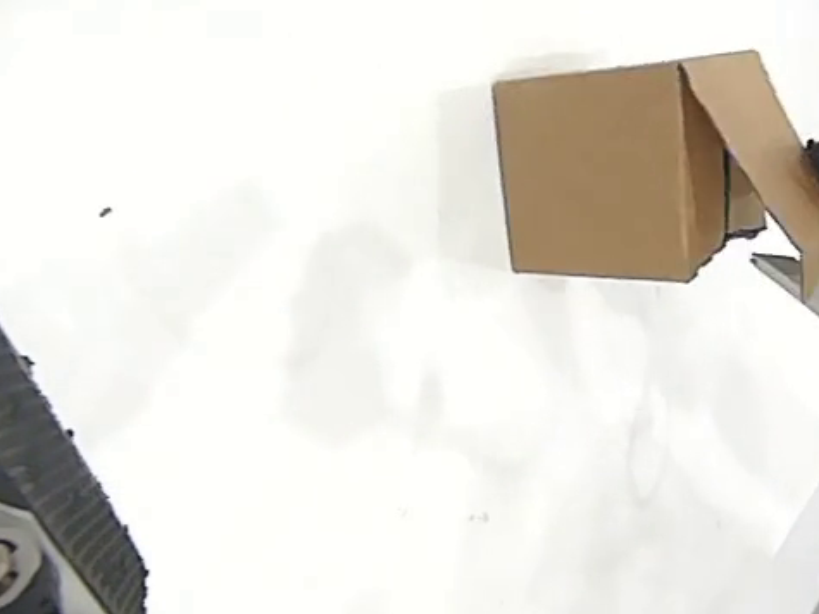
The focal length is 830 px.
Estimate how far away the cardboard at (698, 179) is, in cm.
33.4
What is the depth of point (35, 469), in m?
0.085
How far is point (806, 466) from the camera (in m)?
0.706
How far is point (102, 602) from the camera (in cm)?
8.0
